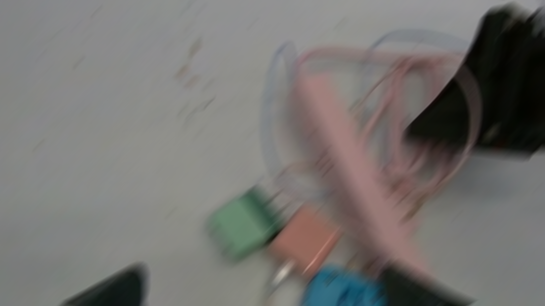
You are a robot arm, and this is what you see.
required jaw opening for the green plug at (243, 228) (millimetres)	46
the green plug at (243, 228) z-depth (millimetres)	308
